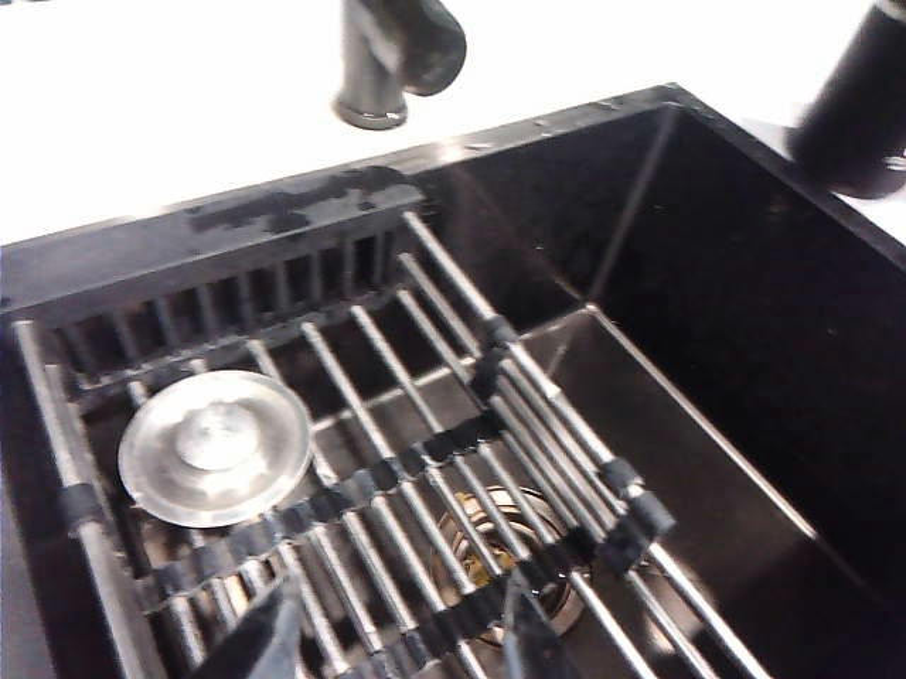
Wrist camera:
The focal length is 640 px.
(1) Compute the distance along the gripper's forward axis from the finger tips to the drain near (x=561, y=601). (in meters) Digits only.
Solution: 0.234
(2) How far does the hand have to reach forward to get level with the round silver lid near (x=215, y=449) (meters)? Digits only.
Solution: 0.172
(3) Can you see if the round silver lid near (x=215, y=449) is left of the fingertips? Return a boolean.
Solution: True
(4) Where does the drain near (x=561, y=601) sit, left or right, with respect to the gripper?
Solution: right
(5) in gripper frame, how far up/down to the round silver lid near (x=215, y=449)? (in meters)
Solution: down by 0.110
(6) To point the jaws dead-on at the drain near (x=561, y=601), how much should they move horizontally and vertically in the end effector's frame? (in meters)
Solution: right by 0.072; down by 0.289
